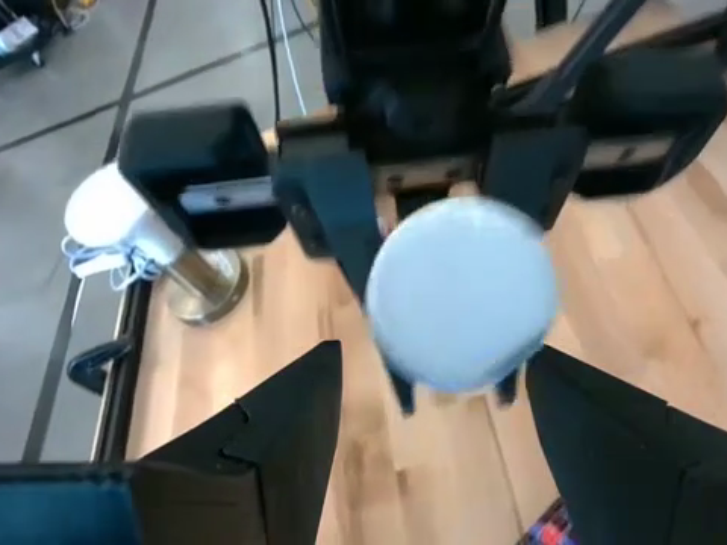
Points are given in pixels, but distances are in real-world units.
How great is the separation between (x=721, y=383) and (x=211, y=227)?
38.2 centimetres

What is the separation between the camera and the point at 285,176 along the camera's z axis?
0.146 metres

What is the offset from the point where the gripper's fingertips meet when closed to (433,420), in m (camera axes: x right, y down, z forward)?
(0.044, 0.106, 0.305)

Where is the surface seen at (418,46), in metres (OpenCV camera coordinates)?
(0.017, -0.068, 0.147)

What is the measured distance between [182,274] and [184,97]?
7.723ft

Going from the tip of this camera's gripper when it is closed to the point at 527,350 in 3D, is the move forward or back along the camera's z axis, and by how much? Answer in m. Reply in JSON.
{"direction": "back", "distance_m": 0.040}

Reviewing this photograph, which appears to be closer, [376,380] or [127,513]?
[127,513]

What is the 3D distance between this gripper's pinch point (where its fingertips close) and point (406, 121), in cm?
7.9

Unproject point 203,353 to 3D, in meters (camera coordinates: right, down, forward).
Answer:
(-0.172, 0.088, 0.538)

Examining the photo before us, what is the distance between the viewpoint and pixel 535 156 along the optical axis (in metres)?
0.142

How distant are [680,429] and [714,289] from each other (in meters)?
0.413

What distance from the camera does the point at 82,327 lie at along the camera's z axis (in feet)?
6.232

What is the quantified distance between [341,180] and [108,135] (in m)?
2.879

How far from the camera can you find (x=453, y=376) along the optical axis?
0.069 metres

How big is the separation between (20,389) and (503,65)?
2.163m

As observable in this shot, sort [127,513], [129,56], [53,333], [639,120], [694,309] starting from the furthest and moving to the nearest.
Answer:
[129,56] → [53,333] → [694,309] → [639,120] → [127,513]

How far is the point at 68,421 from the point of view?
167.1 cm

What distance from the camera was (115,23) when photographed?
338.1 centimetres

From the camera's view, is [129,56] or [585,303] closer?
[585,303]

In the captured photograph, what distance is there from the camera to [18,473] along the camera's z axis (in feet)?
0.120

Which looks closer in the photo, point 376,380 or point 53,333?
point 376,380

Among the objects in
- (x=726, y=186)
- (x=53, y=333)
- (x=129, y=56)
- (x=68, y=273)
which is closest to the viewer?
(x=726, y=186)

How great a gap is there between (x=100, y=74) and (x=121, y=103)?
46.3cm

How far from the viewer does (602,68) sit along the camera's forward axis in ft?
0.484

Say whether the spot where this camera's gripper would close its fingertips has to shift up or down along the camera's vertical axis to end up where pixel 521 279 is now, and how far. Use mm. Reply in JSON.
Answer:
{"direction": "up", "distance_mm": 19}

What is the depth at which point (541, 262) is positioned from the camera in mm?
68

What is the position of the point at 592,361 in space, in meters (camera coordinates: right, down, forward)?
(0.191, 0.074, 0.396)
